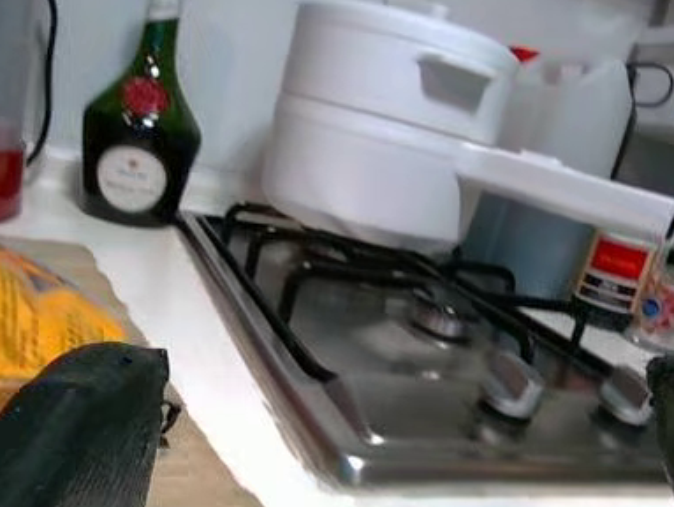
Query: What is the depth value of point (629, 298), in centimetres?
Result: 68.7 centimetres.
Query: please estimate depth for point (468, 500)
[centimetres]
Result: 29.8 centimetres.
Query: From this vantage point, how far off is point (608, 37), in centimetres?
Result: 90.4 centimetres.
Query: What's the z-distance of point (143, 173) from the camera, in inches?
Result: 24.8 inches.
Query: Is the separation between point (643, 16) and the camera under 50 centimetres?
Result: No.
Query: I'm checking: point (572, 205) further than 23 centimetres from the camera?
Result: Yes.
